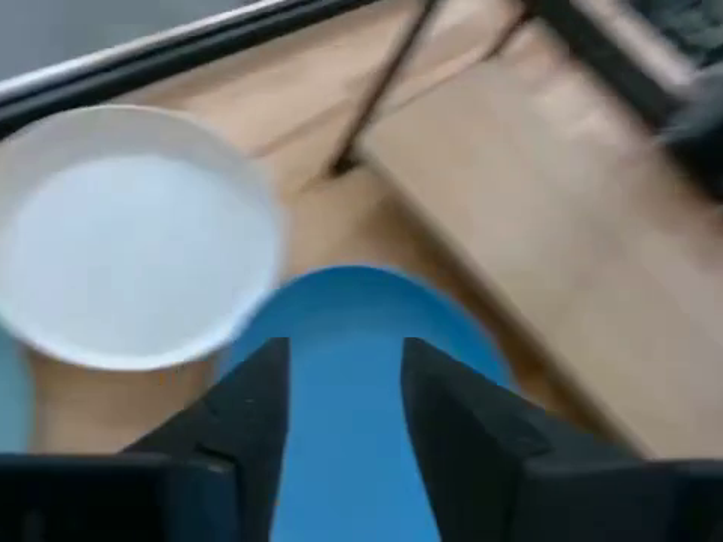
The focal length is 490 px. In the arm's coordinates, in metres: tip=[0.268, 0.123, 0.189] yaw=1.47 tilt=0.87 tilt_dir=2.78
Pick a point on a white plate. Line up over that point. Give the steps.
White plate: pixel (124, 234)
Going straight down, the gripper lands at: (225, 465)
Gap right in the image ≈ -0.077 m
Gap up in the image ≈ 0.139 m
Image right, in the arm's axes = (cos(yaw), sin(yaw)) = (cos(1.47), sin(1.47)) = (0.101, 0.995)
Image up, in the arm's axes = (-sin(yaw), cos(yaw)) = (-0.995, 0.101)
Move = gap right × image right + gap up × image up = -0.077 × (0.101, 0.995) + 0.139 × (-0.995, 0.101) = (-0.146, -0.063) m
Goal = tip + move = (0.268, 0.123) + (-0.146, -0.063) = (0.122, 0.060) m
Distance to move = √((-0.146)² + (-0.063)²) = 0.159 m
Lined up before moving (within 0.02 m)? 0.159 ≥ 0.02, so no
